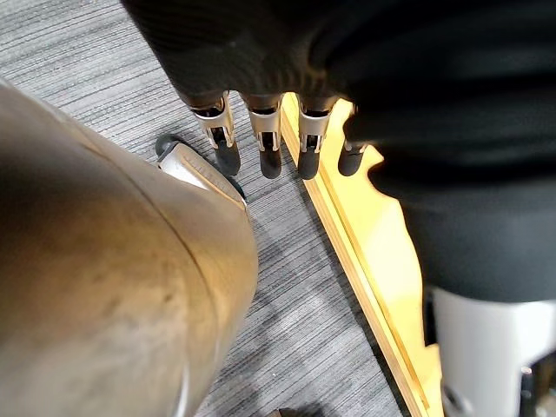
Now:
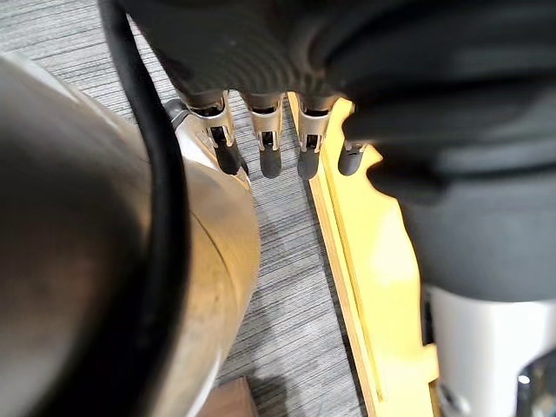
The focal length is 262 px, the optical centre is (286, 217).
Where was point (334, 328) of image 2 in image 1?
[362, 341]
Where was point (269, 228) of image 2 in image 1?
[275, 248]
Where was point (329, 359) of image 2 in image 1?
[363, 375]
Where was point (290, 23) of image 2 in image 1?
on the gripper
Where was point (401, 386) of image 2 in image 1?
hidden
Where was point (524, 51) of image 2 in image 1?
on the gripper
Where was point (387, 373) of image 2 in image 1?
[427, 379]
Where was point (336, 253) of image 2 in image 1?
[349, 259]
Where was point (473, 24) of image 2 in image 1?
on the gripper
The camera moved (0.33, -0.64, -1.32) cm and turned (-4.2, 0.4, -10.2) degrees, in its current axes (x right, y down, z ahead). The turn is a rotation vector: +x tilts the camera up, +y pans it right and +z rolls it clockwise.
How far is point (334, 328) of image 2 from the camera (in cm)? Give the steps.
Same point in image 1: (362, 341)
Lens distortion: small
With the camera's turn undone = (362, 341) rotated by (4.2, -0.4, 10.2) degrees = (337, 329)
Disparity in x = 337 - 334 = 3 px, too small to triangulate
Depth by eye: about 67.7 cm
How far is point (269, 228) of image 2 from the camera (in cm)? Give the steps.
Same point in image 1: (275, 248)
Lens distortion: small
With the camera's turn undone = (275, 248) rotated by (4.2, -0.4, 10.2) degrees = (270, 226)
Disparity in y = 226 - 228 = -2 px, too small to triangulate
Depth by eye: about 58.9 cm
